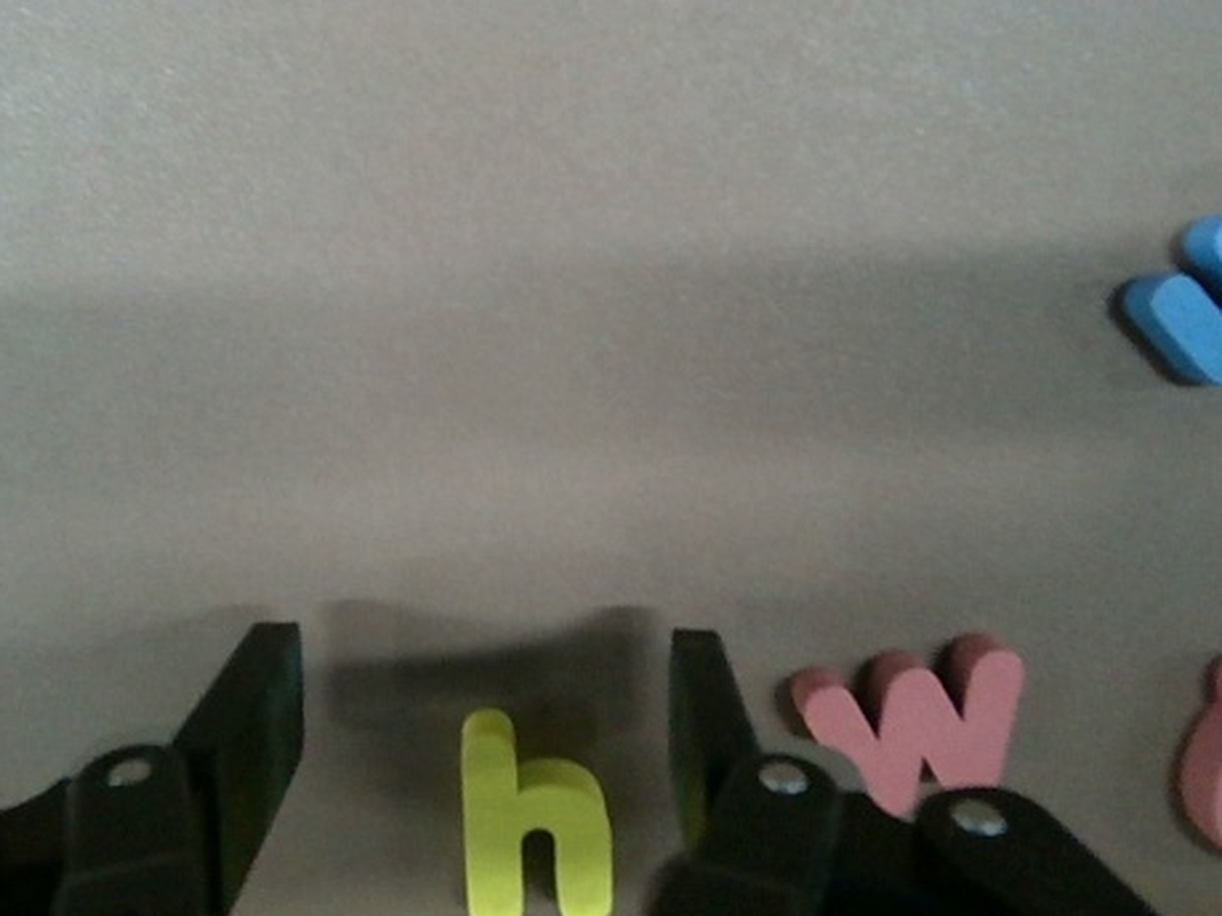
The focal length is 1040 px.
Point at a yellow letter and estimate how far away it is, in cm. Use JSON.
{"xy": [515, 800], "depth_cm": 16.1}
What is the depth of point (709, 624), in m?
0.168
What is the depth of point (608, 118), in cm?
15.9
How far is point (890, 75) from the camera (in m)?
0.160
